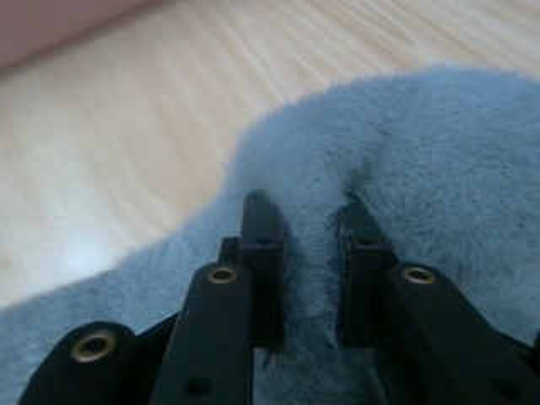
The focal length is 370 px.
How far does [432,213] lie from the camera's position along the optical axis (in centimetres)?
11.7

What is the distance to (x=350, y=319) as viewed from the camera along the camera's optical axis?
0.082m

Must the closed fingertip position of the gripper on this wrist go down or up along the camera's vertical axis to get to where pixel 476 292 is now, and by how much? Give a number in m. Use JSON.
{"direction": "down", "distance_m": 0.019}

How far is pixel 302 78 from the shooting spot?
0.631 ft

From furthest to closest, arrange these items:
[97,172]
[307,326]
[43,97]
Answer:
[43,97], [97,172], [307,326]

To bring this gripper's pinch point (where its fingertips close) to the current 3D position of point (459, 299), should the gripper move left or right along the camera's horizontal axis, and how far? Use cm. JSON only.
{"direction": "right", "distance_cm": 2.7}

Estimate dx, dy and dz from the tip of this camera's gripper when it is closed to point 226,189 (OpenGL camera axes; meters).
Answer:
(-0.024, 0.012, -0.040)

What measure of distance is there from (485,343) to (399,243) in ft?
0.198

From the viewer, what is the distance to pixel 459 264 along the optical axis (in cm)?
10.9

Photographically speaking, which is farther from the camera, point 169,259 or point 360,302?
point 169,259

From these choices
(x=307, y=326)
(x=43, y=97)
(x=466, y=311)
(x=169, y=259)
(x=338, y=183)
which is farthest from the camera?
(x=43, y=97)

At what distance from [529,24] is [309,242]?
19.8cm

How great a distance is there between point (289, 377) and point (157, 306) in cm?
4.9

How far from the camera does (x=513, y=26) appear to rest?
20.1 centimetres

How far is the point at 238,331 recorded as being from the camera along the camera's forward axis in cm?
5.8

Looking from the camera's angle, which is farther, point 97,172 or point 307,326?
point 97,172

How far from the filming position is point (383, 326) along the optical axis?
0.074 m

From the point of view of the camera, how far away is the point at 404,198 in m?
0.120

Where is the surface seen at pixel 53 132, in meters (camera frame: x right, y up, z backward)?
(-0.112, 0.036, -0.187)

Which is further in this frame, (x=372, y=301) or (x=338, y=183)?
(x=338, y=183)

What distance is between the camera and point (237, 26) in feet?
0.712

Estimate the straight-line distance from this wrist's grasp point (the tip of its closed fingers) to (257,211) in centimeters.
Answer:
1.8

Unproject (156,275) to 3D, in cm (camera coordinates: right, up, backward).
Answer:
(-3.9, -2.5, -12.6)

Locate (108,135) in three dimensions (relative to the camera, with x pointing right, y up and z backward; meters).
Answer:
(-0.081, 0.034, -0.183)

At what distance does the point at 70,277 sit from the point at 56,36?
0.149 meters

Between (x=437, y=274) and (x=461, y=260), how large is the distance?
44mm

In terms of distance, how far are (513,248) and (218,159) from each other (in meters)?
0.119
